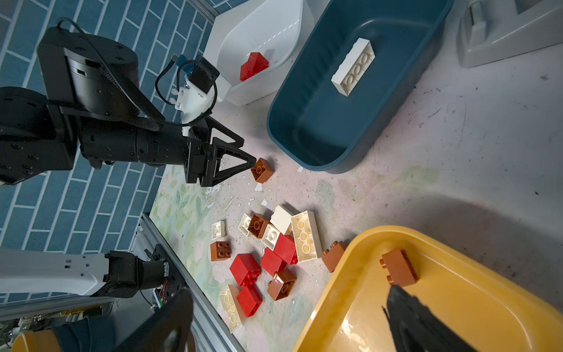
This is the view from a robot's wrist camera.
If I wanted my jaws lined up with the red lego at (245, 268), how far would I slide sideways? Roughly is fine. Spell it out. Left seven centimetres
what's the forward distance to the red lego at (245, 268) from the fingertips along the gripper's axis
Roughly is fine. Spell it out. Eighteen centimetres
